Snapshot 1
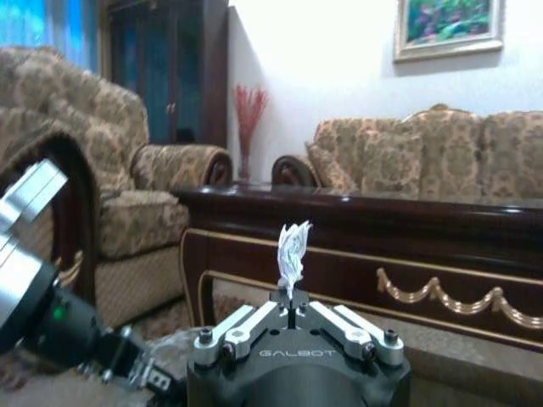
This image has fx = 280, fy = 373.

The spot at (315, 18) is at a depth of 2.73 meters.
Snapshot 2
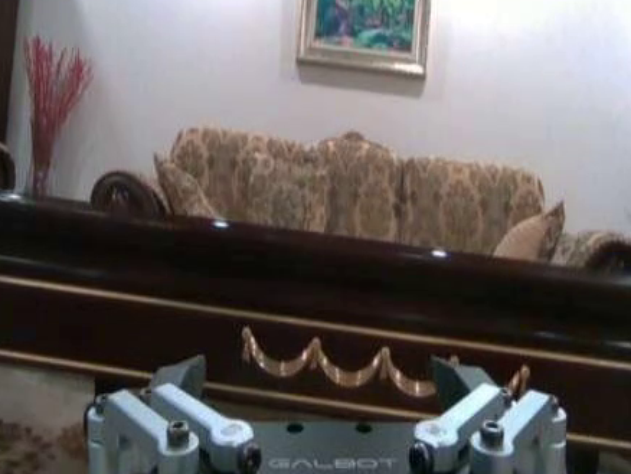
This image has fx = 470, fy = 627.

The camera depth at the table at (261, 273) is 0.74 meters.
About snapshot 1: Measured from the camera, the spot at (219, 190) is 0.78 meters away.
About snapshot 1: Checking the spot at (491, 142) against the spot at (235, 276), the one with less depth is the spot at (235, 276).
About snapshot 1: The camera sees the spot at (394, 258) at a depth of 0.62 meters.
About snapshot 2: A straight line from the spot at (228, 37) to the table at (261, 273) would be 2.33 meters long.
